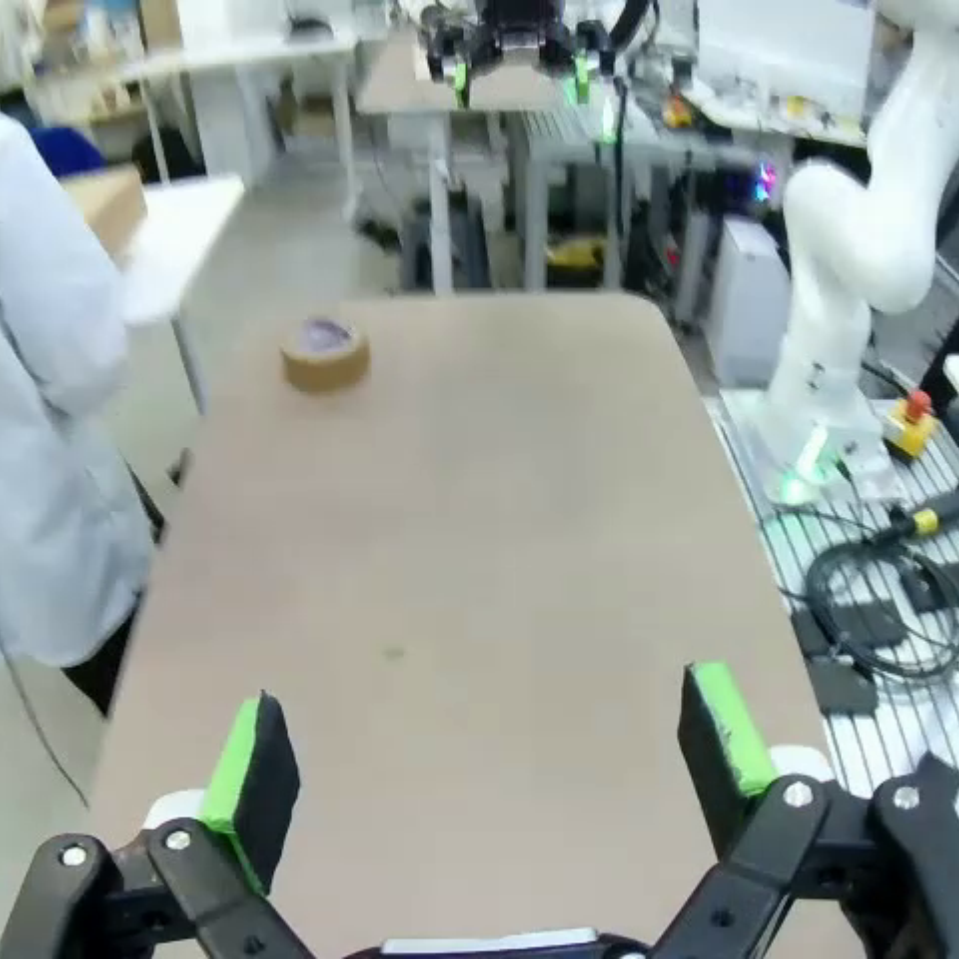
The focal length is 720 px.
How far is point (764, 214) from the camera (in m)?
2.237
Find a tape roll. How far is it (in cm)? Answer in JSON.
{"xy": [326, 354], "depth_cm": 83.3}
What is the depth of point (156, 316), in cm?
105.0
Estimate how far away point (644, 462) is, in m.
0.753
